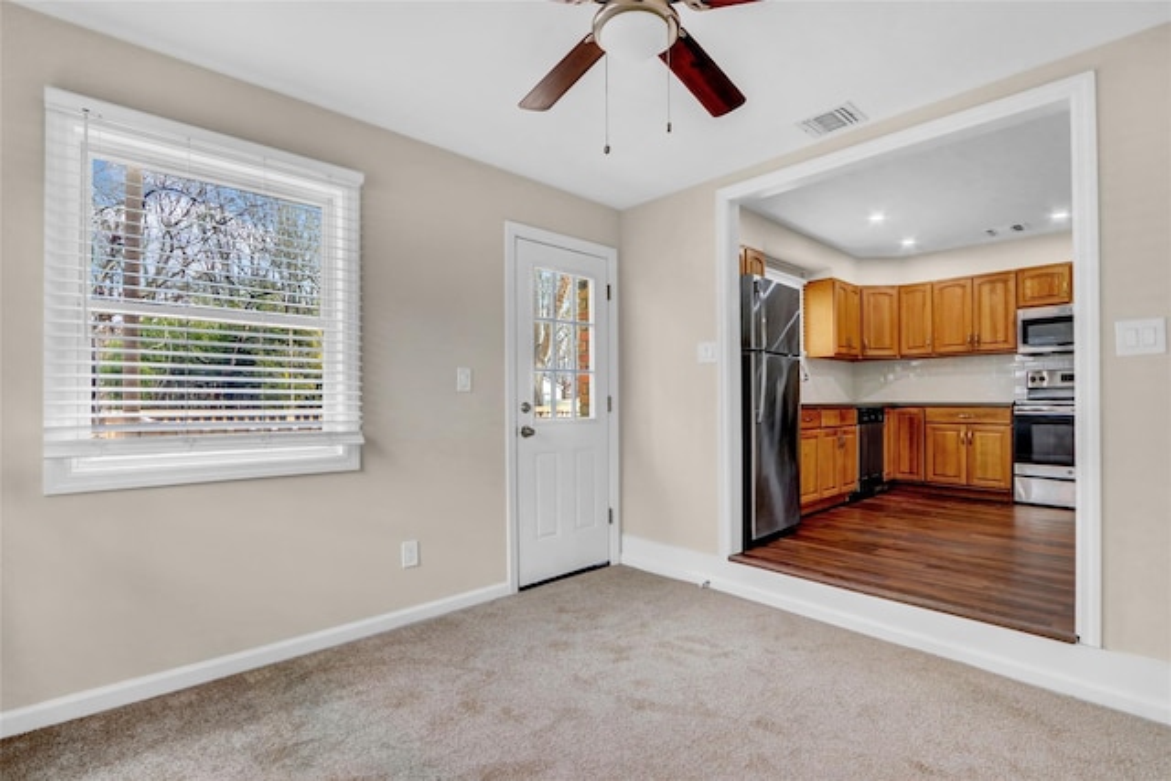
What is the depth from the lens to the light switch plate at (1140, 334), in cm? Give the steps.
Opposite edges: (1114, 337), (1166, 337)
Actual size parallel to the image plane ≈ 19.1 cm
Size in pixels = 1166 - 1114 = 52 px
Focal length ≈ 580 px
Depth = focal length * actual size / size in pixels = 580 * 19.1 / 52 = 213.0 cm
